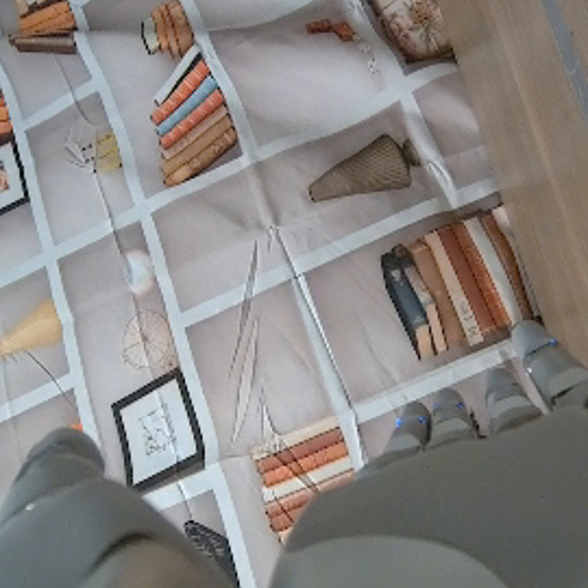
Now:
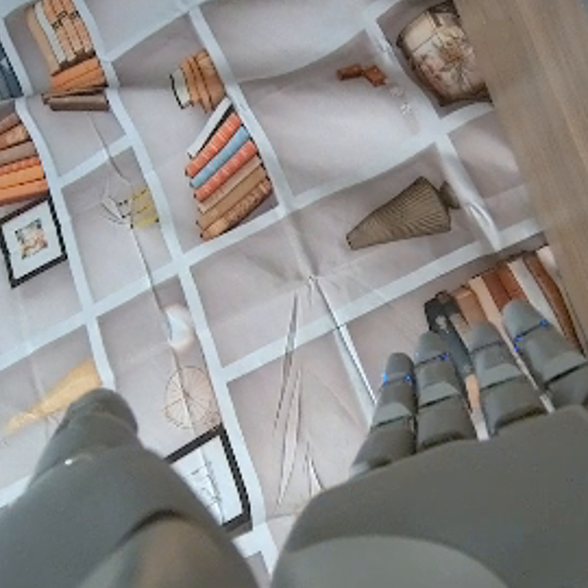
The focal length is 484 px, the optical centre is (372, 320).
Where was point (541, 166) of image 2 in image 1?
[497, 131]
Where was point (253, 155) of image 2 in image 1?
[220, 105]
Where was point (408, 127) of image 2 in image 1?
[374, 83]
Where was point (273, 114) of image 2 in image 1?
[241, 64]
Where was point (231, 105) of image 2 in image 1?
[200, 54]
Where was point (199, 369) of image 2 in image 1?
[158, 313]
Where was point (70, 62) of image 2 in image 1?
[40, 4]
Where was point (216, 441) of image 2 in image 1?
[173, 384]
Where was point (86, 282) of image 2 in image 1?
[47, 224]
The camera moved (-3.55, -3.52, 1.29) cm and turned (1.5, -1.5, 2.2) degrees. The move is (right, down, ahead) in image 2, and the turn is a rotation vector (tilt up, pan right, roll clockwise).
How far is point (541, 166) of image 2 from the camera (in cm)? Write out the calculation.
Same point in image 1: (497, 131)
Lens distortion: small, but non-square pixels can throw off triangulation
Estimated depth ≈ 47.6 cm
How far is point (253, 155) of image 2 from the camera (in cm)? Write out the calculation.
Same point in image 1: (220, 105)
Lens distortion: small, but non-square pixels can throw off triangulation
Estimated depth ≈ 62.2 cm
